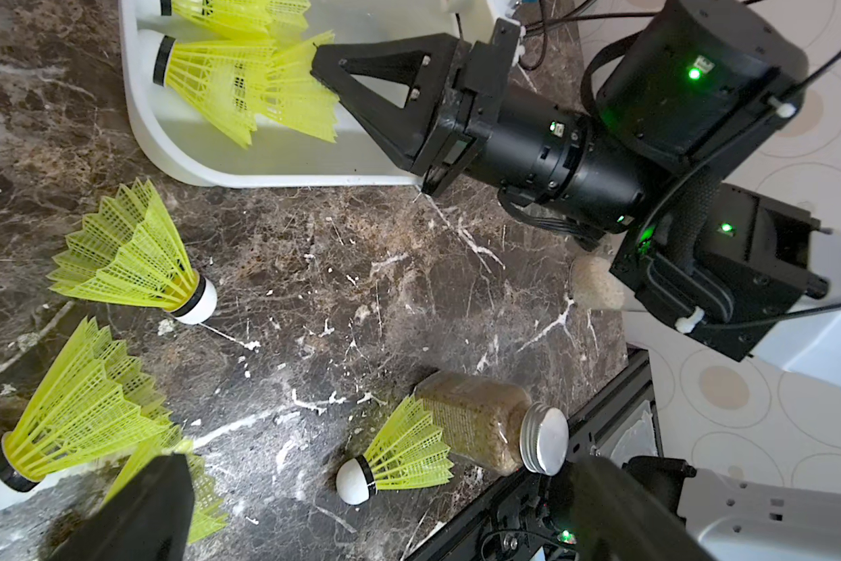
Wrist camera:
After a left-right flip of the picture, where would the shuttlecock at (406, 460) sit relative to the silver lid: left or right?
right
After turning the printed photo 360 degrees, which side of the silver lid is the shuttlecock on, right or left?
left
